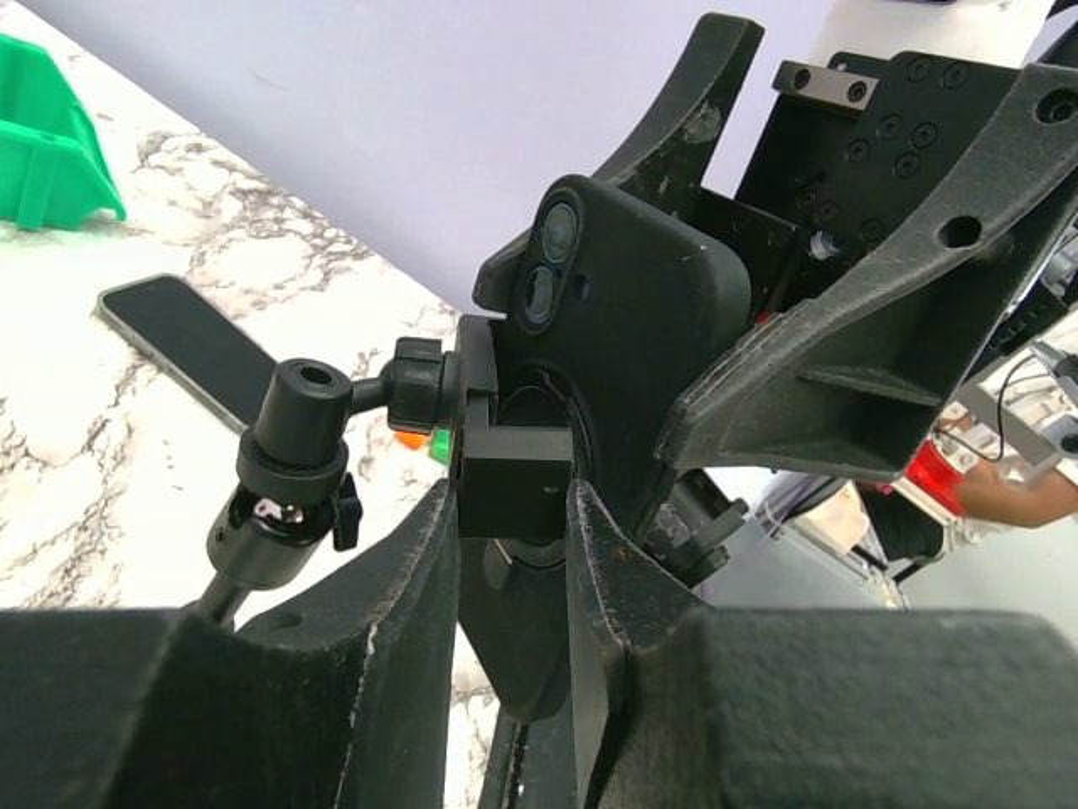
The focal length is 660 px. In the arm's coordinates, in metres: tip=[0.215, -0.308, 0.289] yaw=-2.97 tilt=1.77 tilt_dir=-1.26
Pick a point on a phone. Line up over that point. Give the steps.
Phone: pixel (162, 316)
Where the gripper would land: (514, 496)
Error right in the image ≈ -0.155 m
Error up in the image ≈ 0.315 m
Image right, in the arm's axes = (cos(yaw), sin(yaw)) = (cos(-2.97), sin(-2.97)) = (-0.985, -0.171)
Image up, in the arm's axes = (-sin(yaw), cos(yaw)) = (0.171, -0.985)
Move = error right × image right + error up × image up = -0.155 × (-0.985, -0.171) + 0.315 × (0.171, -0.985) = (0.207, -0.284) m
New position = tip + move = (0.215, -0.308) + (0.207, -0.284) = (0.422, -0.592) m
Distance to move = √(0.207² + (-0.284)²) = 0.351 m
Lined up before moving (within 0.02 m)? 0.351 ≥ 0.02, so no
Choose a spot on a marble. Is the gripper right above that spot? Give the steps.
Marble: pixel (118, 476)
Where the gripper would land: (514, 496)
Error right in the image ≈ -0.115 m
Error up in the image ≈ 0.181 m
Image right, in the arm's axes = (cos(yaw), sin(yaw)) = (cos(-2.97), sin(-2.97)) = (-0.985, -0.171)
Image up, in the arm's axes = (-sin(yaw), cos(yaw)) = (0.171, -0.985)
Move = error right × image right + error up × image up = -0.115 × (-0.985, -0.171) + 0.181 × (0.171, -0.985) = (0.144, -0.159) m
New position = tip + move = (0.215, -0.308) + (0.144, -0.159) = (0.359, -0.467) m
Distance to move = √(0.144² + (-0.159)²) = 0.215 m
Lined up (within 0.02 m)? 0.215 ≥ 0.02, so no
